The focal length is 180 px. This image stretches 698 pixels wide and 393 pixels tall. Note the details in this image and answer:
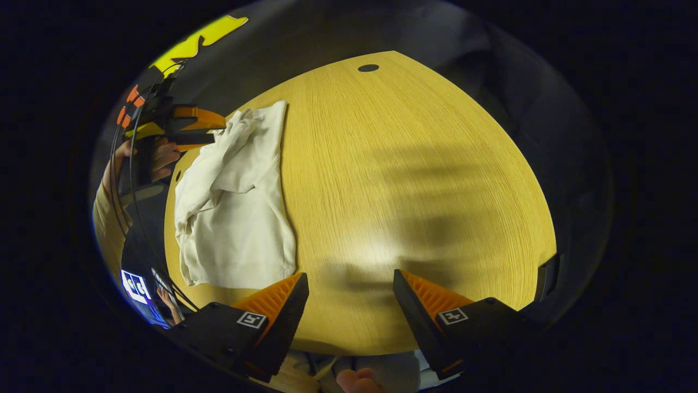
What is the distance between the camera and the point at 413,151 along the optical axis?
21.7 cm

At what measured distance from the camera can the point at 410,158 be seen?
0.708 feet

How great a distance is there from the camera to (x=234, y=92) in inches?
15.25

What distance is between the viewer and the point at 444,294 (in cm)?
9.3

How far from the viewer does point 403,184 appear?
8.19 inches

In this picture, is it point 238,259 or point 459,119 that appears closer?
point 459,119

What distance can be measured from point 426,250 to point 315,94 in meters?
0.41

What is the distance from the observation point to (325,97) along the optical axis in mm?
318

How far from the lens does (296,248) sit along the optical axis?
0.738 ft

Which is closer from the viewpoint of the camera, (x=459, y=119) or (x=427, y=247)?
(x=427, y=247)

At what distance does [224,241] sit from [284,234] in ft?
0.50

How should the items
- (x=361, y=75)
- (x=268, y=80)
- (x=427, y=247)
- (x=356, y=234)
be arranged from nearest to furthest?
(x=427, y=247) → (x=356, y=234) → (x=361, y=75) → (x=268, y=80)

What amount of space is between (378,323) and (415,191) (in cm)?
19.1

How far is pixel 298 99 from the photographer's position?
1.144 ft

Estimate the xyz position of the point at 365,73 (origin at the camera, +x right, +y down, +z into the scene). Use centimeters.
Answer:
(3.9, -35.4, 31.9)

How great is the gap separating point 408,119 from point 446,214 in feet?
0.57

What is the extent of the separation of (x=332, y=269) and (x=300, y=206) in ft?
0.36

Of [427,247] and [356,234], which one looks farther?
[356,234]

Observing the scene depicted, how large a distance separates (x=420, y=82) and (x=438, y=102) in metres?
0.09

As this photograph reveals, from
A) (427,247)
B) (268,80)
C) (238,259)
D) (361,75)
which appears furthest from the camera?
(268,80)

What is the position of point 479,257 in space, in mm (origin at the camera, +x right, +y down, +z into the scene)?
(150, 75, 152)

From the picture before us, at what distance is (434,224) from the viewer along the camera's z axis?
183 millimetres

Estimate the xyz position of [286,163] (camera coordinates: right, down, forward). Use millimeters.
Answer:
(-110, -73, 280)
